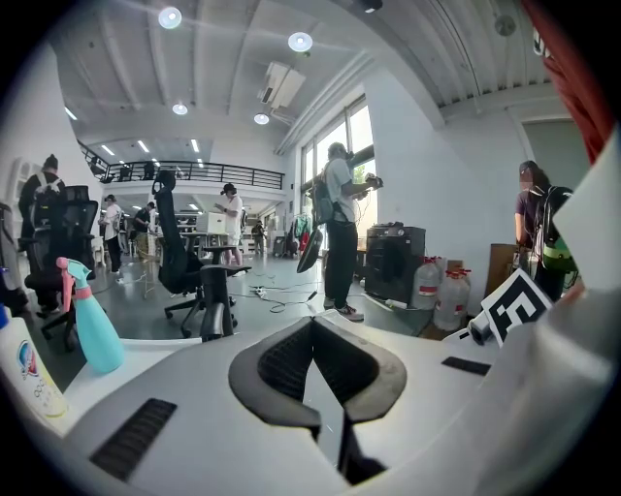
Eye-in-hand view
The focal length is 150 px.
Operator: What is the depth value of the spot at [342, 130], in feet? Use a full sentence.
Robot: Relative to the camera, the spot at [342, 130] sits at a depth of 12.6 ft.
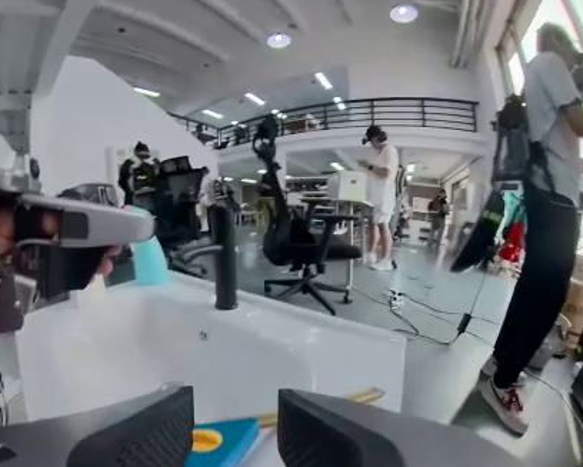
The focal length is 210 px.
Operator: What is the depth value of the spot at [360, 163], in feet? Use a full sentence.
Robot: Relative to the camera, the spot at [360, 163] sits at a depth of 9.1 ft.
